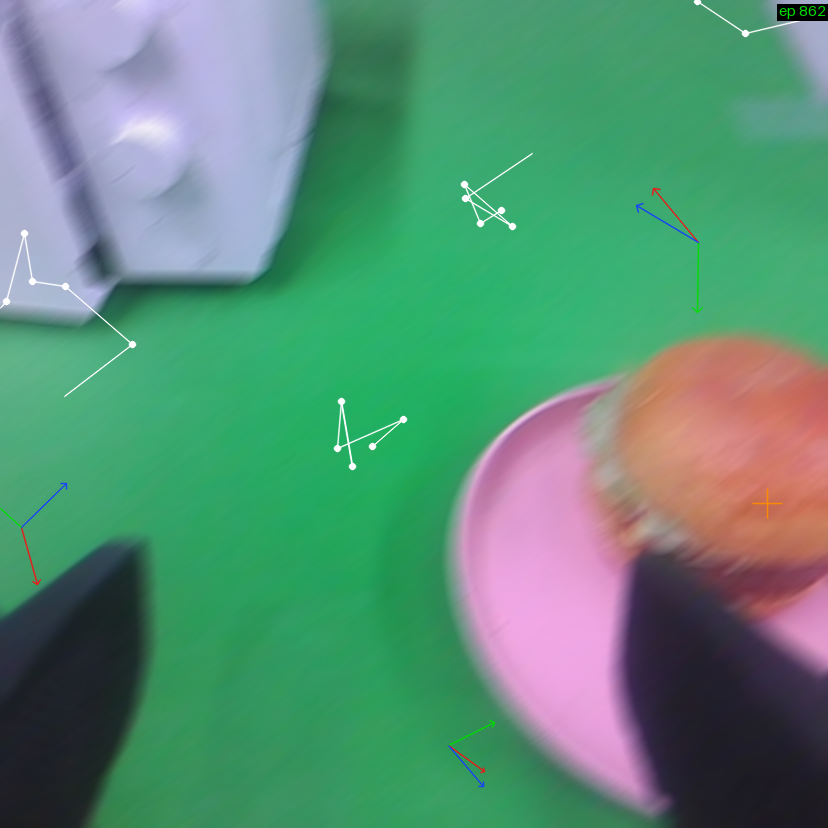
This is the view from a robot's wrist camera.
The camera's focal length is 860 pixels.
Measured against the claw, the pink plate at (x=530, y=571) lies right.
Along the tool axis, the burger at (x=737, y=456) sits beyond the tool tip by 19.0 cm.
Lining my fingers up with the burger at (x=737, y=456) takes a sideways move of 13.3 cm to the right.
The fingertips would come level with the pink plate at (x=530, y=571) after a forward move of 23.6 cm.
